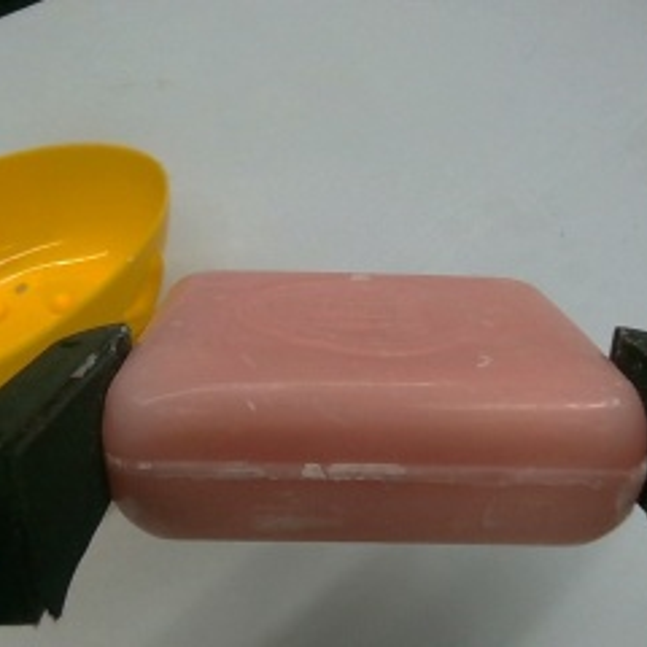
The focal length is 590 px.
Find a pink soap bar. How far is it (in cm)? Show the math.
Pixel: (346, 408)
Edges: (109, 403), (642, 411)
Size in pixels = sqrt((642 - 109)^2 + (411 - 403)^2) = 533 px
True size: about 7.1 cm
Distance = focal length * true size / size in pixels = 590 * 7.1 / 533 = 7.9 cm
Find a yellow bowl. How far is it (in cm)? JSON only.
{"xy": [6, 260], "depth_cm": 19.1}
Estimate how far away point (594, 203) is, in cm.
23.7
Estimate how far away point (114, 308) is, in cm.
15.8
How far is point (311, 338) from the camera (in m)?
0.09
